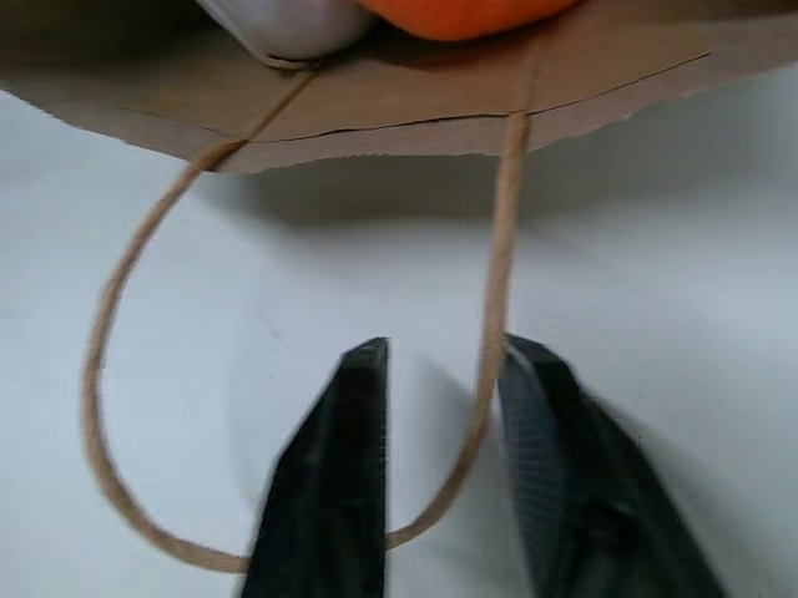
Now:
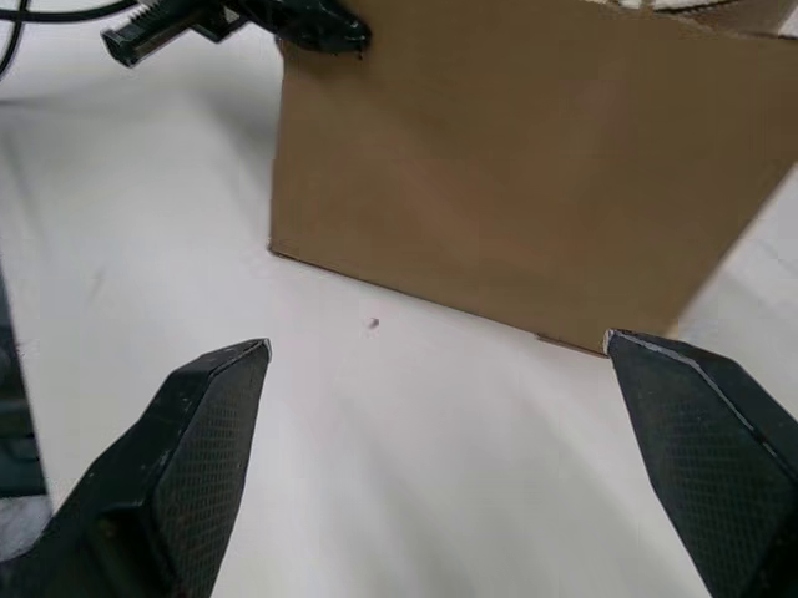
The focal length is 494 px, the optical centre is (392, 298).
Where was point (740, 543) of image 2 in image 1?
on the gripper
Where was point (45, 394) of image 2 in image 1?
out of view
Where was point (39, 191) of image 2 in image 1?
out of view
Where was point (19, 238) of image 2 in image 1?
out of view
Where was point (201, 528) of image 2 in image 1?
on the gripper
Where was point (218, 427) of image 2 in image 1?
on the gripper
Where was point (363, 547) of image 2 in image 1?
out of view
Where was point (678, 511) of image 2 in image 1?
on the gripper
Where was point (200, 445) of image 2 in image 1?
on the gripper
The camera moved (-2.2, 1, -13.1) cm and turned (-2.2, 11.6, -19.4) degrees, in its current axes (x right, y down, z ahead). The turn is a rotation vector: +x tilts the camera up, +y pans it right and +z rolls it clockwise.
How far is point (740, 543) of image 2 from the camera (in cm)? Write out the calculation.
Same point in image 1: it moves with the camera, so can't triangulate
Estimated depth ≈ 6.3 cm
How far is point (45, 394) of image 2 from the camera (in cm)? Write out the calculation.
Same point in image 1: out of view, so can't triangulate
Estimated depth ≈ 22.7 cm
